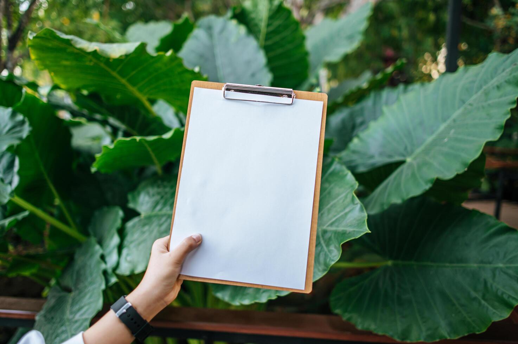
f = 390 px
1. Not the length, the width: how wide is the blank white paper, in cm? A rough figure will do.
around 21 cm
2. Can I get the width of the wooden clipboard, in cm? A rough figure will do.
around 23 cm
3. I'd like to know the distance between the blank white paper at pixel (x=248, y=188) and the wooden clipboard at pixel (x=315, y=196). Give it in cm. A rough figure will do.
around 11 cm
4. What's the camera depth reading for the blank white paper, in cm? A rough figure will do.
around 62 cm
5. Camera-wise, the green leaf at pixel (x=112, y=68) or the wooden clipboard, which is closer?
the wooden clipboard
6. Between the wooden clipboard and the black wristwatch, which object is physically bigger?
the wooden clipboard
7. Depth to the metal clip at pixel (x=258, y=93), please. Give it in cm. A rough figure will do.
around 63 cm
